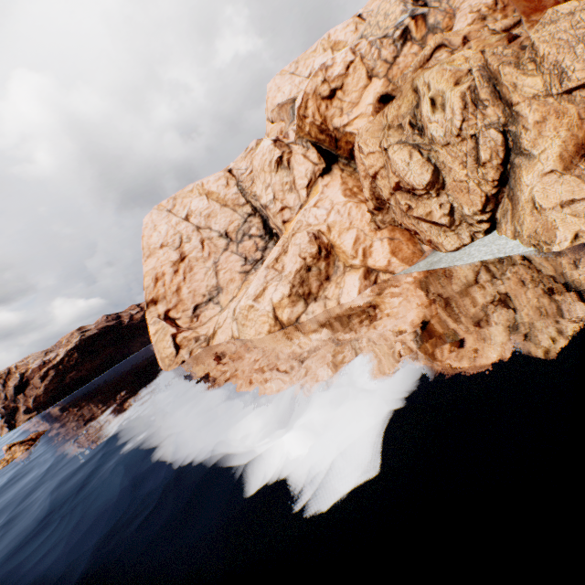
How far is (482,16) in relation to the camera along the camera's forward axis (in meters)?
30.8

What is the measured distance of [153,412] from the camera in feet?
100

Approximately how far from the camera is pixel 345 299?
30266 millimetres

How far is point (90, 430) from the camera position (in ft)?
122

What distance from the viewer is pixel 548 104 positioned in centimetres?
1862

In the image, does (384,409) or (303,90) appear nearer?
(384,409)

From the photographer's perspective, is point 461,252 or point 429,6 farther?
point 429,6

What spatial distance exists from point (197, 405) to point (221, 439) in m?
8.30

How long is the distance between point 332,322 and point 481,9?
1452 inches

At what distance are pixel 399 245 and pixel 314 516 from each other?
88.0 ft

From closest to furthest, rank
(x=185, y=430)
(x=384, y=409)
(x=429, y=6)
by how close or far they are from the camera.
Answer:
(x=384, y=409) → (x=185, y=430) → (x=429, y=6)

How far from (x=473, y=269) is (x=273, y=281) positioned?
21017 mm

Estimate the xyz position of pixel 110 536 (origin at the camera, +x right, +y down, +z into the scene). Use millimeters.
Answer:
(-9673, 12922, 15516)

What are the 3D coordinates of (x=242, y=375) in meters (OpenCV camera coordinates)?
(-4.55, 7.56, 26.72)

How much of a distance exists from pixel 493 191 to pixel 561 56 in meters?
9.20

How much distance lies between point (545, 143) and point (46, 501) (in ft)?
150

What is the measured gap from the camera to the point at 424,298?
2153cm

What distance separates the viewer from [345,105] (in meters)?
38.2

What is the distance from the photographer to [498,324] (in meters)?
14.6

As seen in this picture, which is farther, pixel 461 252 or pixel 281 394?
pixel 461 252

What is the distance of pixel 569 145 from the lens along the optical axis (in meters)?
18.4

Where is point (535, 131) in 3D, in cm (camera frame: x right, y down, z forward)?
(1569, -1043, 1891)

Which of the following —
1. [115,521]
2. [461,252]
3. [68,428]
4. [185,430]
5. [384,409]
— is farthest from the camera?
[68,428]
